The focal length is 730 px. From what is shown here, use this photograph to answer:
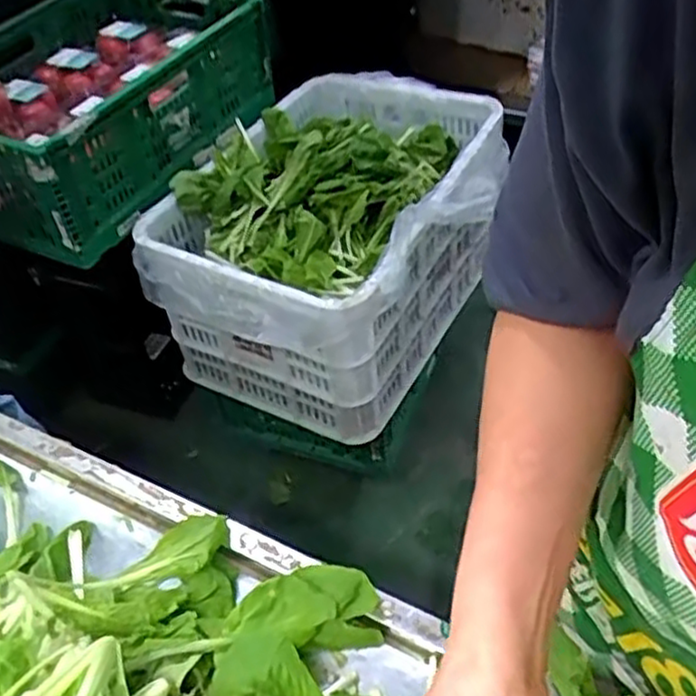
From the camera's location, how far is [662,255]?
298 millimetres

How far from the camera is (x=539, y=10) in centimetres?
220.6

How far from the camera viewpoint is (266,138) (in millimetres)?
1314

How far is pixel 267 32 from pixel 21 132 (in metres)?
0.556

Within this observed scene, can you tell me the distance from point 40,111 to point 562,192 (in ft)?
3.392

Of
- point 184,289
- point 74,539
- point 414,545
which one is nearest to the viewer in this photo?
point 74,539

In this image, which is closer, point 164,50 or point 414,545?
point 164,50

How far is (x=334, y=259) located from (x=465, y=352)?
0.642m

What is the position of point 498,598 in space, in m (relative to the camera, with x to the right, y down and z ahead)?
(0.067, 0.112, 0.324)

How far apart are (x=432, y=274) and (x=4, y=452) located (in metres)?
0.786

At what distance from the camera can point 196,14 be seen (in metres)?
1.316

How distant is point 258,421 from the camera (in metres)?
1.454

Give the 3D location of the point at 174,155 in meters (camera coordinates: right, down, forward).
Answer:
(-0.292, -0.324, 1.228)

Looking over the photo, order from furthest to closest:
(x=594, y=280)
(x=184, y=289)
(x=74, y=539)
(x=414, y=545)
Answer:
(x=414, y=545)
(x=184, y=289)
(x=74, y=539)
(x=594, y=280)

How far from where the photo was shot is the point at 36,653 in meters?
0.420

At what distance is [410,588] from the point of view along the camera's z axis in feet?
5.045

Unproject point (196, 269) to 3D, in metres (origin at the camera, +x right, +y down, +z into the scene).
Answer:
(-0.221, -0.114, 1.063)

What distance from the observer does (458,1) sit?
209.3 cm

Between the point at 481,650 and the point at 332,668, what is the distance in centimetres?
22.4

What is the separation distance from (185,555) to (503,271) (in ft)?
1.045

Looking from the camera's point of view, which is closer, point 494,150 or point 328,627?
point 328,627

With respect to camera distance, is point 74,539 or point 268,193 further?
point 268,193

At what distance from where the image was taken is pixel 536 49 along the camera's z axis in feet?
6.849
